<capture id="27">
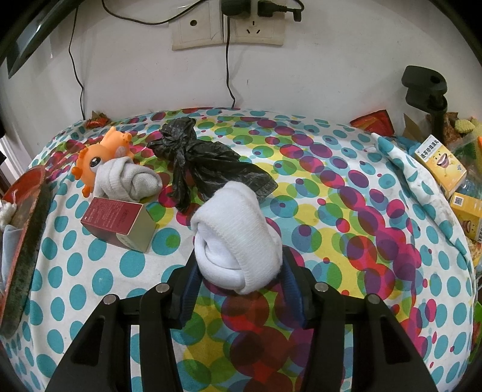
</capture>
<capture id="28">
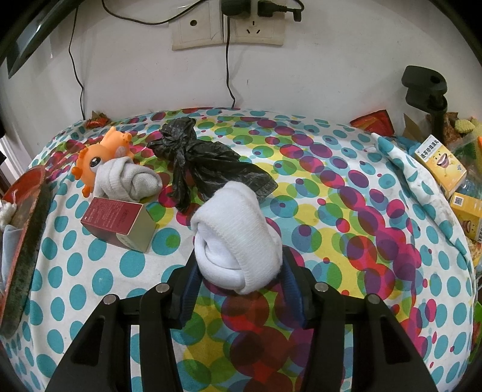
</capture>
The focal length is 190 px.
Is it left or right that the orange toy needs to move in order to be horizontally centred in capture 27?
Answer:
right
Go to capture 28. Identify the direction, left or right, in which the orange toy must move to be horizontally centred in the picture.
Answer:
right
